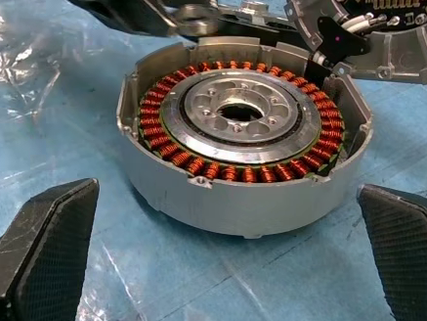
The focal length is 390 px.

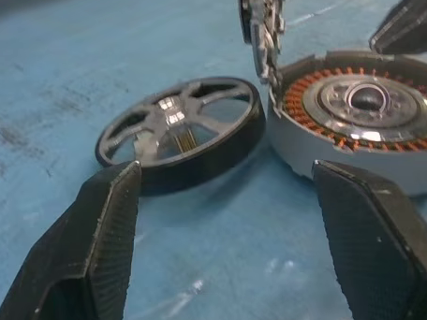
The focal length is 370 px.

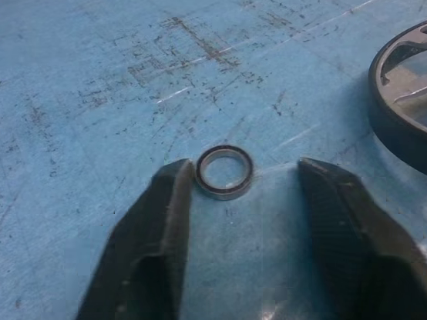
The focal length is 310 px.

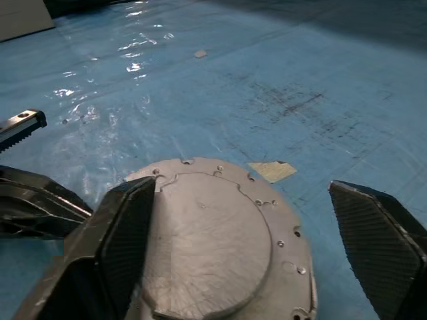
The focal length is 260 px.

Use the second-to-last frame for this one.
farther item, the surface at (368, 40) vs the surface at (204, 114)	The surface at (368, 40).
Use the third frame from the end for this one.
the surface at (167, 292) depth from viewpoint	14 centimetres.
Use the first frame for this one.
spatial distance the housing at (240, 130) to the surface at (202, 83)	3 centimetres.
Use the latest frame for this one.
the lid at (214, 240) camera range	9 centimetres.
